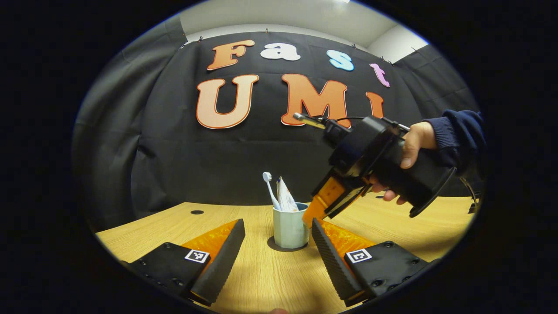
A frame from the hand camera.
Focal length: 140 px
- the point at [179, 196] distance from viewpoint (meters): 0.606
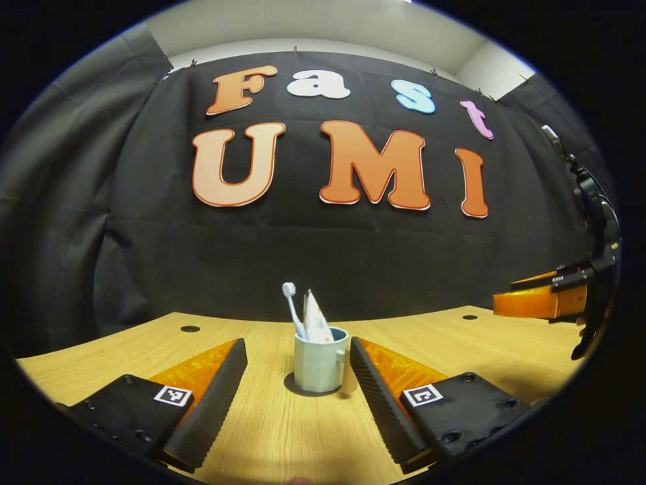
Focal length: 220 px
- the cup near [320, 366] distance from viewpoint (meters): 0.277
